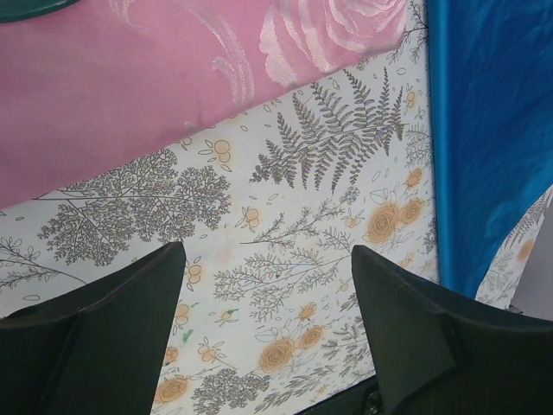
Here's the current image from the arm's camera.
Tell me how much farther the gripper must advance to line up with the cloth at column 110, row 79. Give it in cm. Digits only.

8.2

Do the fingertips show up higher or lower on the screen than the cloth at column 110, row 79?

lower

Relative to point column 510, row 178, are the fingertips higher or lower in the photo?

lower

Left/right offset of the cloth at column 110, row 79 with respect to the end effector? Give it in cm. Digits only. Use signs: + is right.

-8.2

